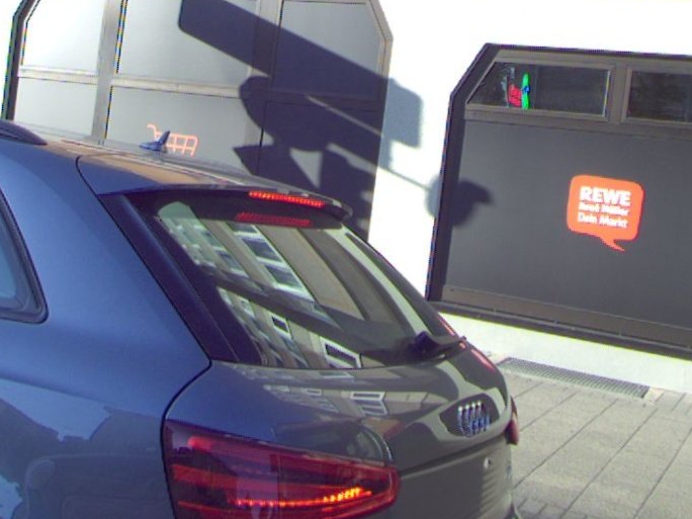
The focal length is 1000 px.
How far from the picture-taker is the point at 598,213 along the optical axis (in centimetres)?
919

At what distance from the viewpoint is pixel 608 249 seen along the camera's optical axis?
9.15 m

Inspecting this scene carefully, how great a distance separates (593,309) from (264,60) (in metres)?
4.07

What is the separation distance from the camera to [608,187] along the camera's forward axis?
30.0 feet

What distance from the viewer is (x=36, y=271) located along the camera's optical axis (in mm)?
3301

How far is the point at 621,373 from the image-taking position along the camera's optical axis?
29.8 feet

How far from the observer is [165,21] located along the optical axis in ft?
35.6

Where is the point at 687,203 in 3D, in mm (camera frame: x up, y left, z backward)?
(479, -2876, -8904)

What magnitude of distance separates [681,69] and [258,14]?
419 cm

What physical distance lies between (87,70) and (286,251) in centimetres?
939

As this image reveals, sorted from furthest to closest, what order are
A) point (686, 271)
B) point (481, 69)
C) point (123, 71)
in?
point (123, 71)
point (481, 69)
point (686, 271)

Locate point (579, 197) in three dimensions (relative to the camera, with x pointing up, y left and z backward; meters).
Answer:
(0.55, -2.06, -9.24)

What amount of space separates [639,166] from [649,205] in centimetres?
34

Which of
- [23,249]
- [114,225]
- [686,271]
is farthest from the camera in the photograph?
[686,271]

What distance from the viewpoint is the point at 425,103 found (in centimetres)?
968

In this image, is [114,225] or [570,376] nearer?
[114,225]

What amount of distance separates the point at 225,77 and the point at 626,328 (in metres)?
4.69

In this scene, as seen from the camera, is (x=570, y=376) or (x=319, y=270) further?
(x=570, y=376)

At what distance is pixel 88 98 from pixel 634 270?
620 cm

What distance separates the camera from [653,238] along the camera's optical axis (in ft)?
29.6

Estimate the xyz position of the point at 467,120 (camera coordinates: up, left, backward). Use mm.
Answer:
(1276, -1133, -9589)

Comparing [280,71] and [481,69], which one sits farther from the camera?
[280,71]

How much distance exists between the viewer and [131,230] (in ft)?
6.60
